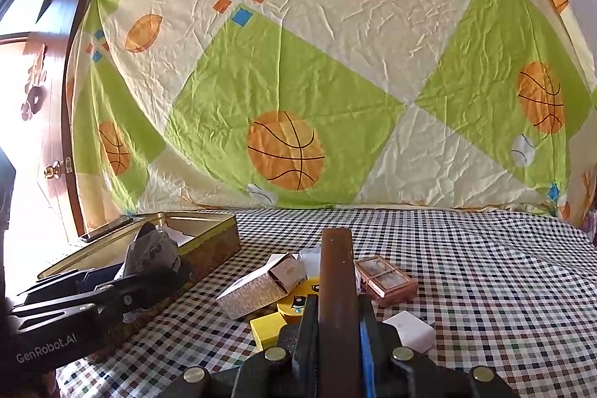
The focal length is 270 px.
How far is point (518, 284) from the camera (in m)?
0.25
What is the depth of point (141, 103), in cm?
46.6
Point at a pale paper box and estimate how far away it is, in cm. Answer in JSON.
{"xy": [256, 288], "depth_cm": 20.0}
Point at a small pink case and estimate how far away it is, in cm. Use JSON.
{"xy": [386, 277], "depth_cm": 26.1}
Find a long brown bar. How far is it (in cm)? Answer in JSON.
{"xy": [338, 325], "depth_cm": 9.7}
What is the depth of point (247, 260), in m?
0.34
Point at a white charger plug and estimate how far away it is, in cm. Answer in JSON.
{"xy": [412, 332], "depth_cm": 17.8}
